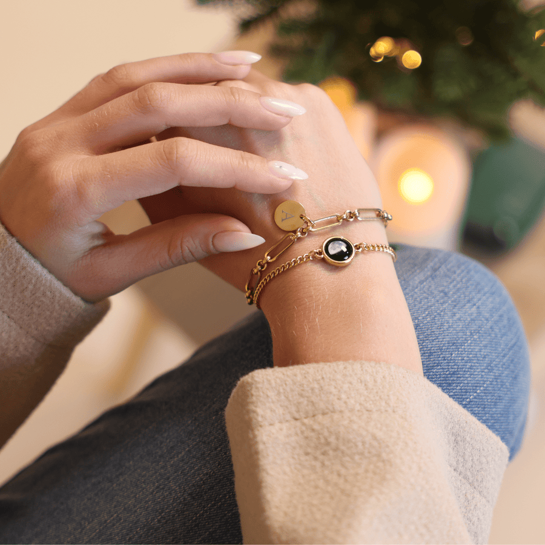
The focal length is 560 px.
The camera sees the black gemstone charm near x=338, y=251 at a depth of 0.20 m.
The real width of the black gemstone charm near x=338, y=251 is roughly 0.01 m.
